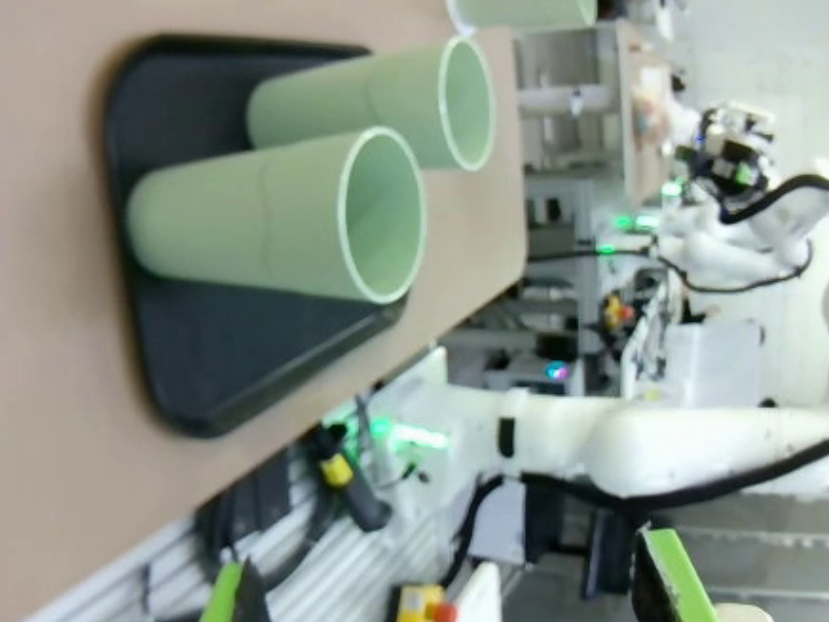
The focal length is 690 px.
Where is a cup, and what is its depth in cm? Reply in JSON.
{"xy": [323, 215], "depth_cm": 30.5}
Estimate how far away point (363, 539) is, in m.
0.94
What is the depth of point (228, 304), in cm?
46.8
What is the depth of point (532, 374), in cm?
292.0
